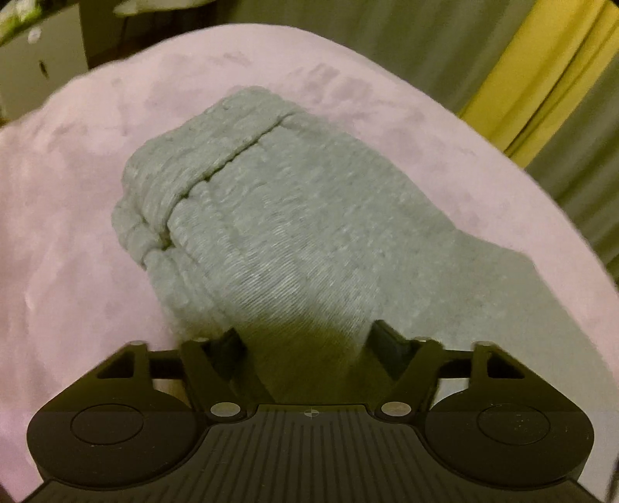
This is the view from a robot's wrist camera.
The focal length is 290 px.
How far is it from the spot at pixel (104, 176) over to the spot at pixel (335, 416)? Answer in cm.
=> about 24.7 centimetres
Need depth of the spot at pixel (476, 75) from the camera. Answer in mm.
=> about 717 millimetres
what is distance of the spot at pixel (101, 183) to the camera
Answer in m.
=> about 0.188 metres
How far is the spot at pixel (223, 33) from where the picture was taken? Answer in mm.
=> about 357 millimetres
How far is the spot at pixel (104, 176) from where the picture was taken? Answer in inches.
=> about 7.5 inches
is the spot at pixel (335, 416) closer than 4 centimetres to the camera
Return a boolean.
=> false
